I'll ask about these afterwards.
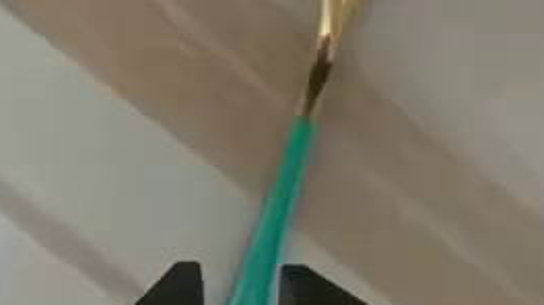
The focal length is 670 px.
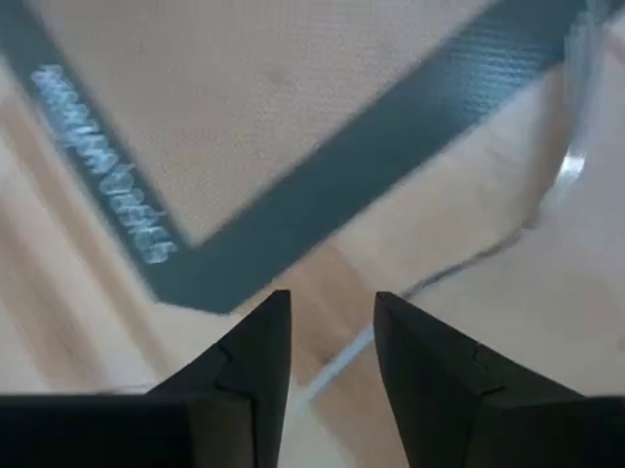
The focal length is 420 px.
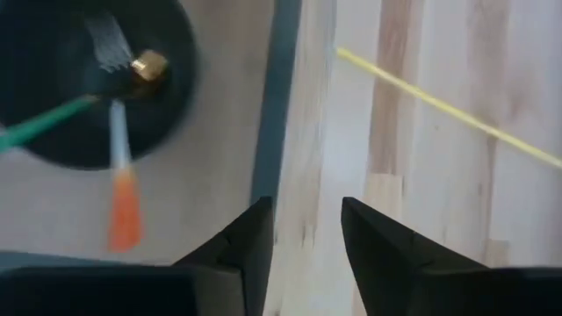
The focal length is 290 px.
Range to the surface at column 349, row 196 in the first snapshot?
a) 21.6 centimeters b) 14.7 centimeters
b
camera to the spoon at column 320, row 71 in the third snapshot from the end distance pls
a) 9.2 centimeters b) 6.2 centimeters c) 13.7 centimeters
c
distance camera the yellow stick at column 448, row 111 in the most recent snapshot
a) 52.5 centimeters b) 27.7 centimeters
b
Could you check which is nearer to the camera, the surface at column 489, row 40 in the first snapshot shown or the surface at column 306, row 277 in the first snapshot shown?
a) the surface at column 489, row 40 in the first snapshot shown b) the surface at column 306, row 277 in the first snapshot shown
b
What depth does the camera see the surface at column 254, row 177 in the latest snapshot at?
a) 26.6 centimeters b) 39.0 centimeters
a
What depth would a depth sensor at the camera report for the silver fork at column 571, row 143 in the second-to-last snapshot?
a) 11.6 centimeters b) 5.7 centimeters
a
